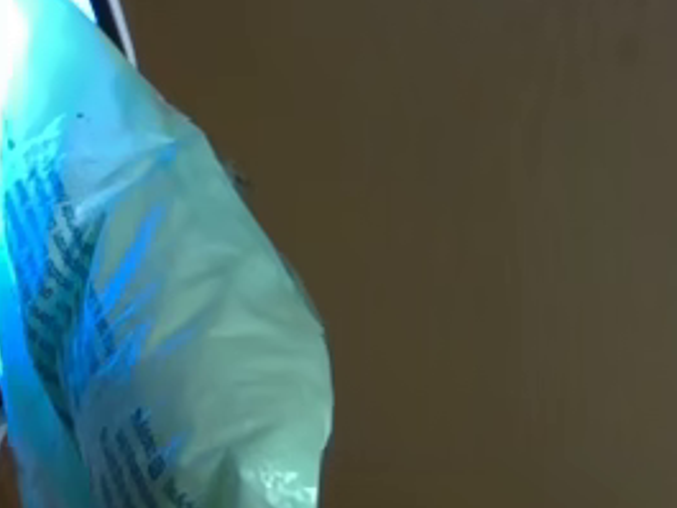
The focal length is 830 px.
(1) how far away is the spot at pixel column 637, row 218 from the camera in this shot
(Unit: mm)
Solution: The z-distance from the camera to the spot at pixel column 637, row 218 is 313mm.
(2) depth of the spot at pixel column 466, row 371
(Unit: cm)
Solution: The spot at pixel column 466, row 371 is at a depth of 37.0cm.
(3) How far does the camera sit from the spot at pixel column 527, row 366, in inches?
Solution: The spot at pixel column 527, row 366 lies at roughly 14.3in from the camera.
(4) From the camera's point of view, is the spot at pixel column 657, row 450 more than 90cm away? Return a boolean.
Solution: False
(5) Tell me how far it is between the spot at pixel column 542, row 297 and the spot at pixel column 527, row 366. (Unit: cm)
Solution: Going straight from the spot at pixel column 542, row 297 to the spot at pixel column 527, row 366 covers 4.0cm.
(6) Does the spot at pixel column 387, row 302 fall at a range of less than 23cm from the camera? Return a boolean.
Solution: False
